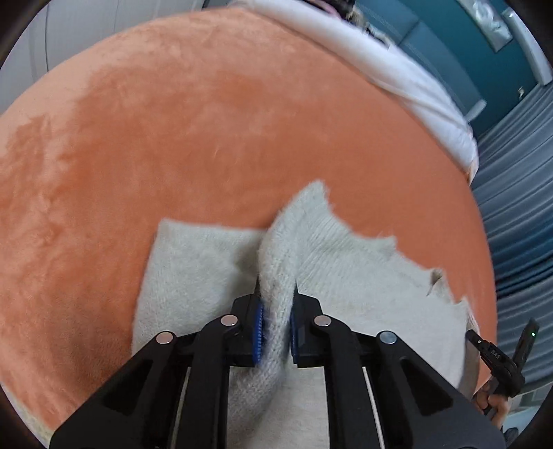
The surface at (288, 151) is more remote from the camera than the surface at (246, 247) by 7.7 centimeters.
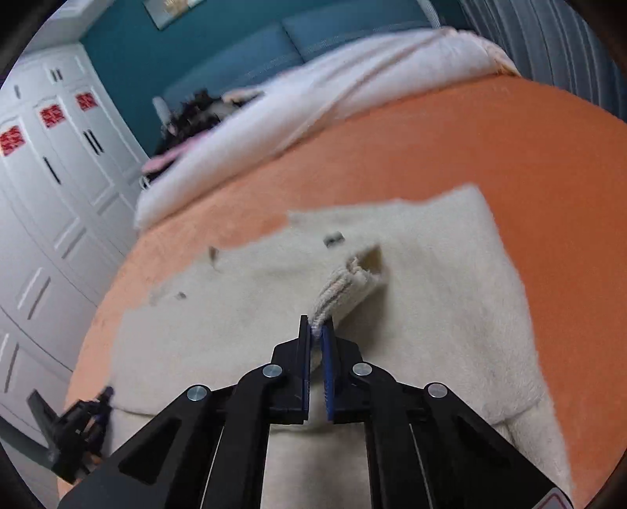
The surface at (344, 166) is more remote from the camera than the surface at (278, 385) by 29.4 centimeters.
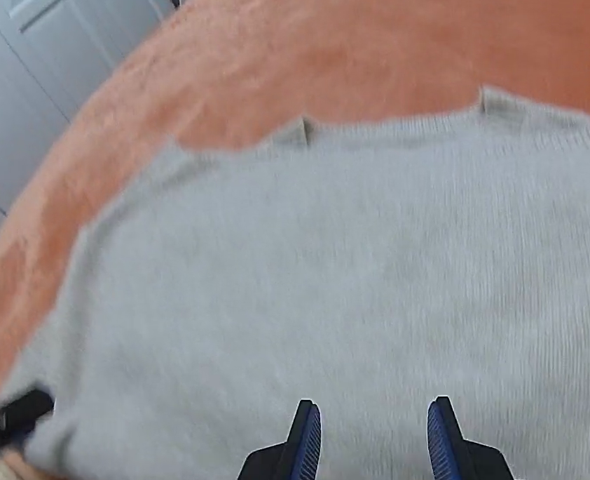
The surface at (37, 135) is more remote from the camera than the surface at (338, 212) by 94.4 centimeters.
